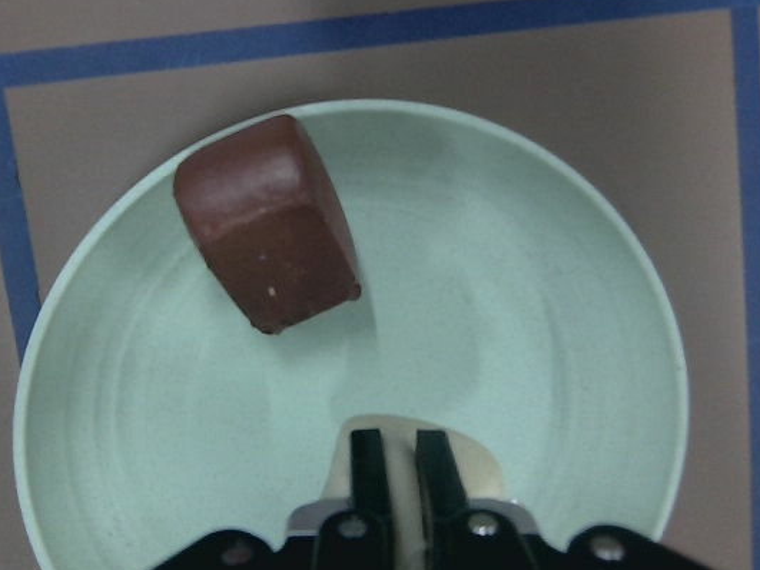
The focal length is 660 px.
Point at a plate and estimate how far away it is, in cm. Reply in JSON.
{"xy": [511, 322], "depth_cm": 21.7}
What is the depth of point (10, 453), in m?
0.209
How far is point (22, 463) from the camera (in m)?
0.185
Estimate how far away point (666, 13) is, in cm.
21.4
